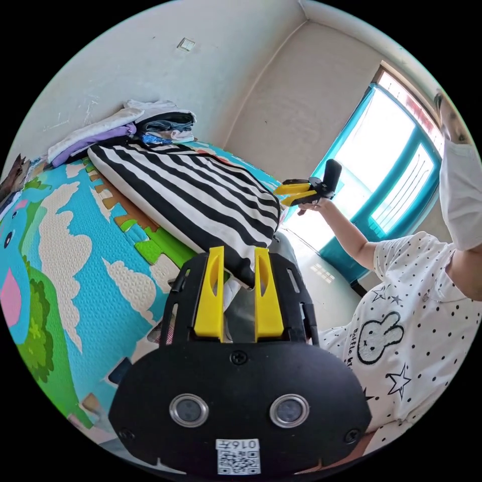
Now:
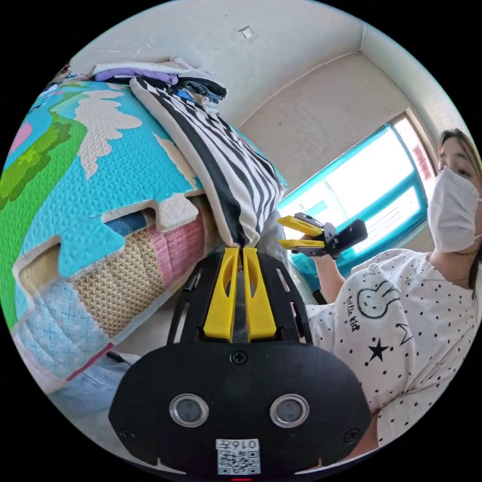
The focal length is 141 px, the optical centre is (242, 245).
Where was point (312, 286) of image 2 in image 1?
[349, 276]
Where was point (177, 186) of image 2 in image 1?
[140, 332]
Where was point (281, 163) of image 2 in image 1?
[282, 162]
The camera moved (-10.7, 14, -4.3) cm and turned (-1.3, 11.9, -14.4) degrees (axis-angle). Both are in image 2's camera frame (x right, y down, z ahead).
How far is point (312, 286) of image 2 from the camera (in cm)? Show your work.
Match in image 1: (349, 276)
Lens distortion: too large to triangulate
Estimated depth ≈ 248.1 cm
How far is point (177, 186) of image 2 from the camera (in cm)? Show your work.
Match in image 1: (140, 332)
Lens distortion: too large to triangulate
Estimated depth ≈ 14.6 cm
